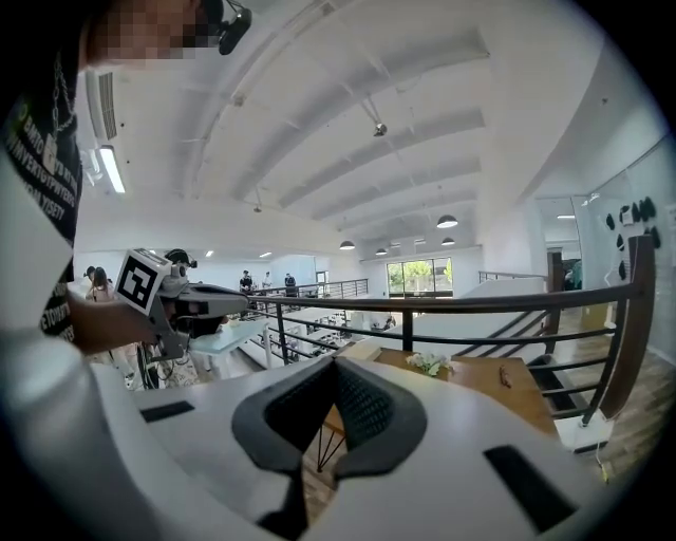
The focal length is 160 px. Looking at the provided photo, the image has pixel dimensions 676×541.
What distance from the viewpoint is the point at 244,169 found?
2.820 meters

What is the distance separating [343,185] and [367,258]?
3354 millimetres

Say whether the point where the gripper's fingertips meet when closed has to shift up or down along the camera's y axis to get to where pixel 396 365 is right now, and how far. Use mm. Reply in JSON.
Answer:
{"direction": "down", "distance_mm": 387}

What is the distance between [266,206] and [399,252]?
5344mm

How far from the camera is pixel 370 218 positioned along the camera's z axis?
5.976 metres

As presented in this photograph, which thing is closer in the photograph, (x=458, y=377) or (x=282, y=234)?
(x=458, y=377)

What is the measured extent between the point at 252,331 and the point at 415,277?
6.504 metres

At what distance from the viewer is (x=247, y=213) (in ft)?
14.035

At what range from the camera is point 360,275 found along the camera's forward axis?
6709mm

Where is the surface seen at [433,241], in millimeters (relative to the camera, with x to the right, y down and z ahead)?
(3922, -1412, 5926)

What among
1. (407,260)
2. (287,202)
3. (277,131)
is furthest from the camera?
(407,260)

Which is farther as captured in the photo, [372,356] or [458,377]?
[372,356]

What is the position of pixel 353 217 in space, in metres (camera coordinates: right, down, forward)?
(0.593, -2.291, 6.006)

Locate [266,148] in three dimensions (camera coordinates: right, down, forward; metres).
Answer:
(-1.359, -2.426, 2.419)

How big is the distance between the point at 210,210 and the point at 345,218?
454.6 centimetres

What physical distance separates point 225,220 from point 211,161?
1.921 meters

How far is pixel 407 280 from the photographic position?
6537 millimetres

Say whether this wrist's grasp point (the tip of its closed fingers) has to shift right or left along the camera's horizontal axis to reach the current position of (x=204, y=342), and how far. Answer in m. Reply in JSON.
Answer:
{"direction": "left", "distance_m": 1.103}

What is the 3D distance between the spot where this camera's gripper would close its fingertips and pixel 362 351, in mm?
802

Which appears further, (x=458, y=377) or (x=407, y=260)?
(x=407, y=260)

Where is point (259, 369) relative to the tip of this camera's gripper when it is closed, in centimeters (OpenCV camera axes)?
(-110.7, 127.0, 183.4)

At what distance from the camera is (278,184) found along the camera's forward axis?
378.9 centimetres

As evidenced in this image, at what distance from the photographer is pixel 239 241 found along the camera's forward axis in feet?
13.814

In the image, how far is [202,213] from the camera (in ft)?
11.015

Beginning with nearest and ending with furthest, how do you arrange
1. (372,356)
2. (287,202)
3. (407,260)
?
1. (372,356)
2. (287,202)
3. (407,260)

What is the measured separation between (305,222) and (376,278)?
372.9 centimetres

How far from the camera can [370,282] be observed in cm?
683.9
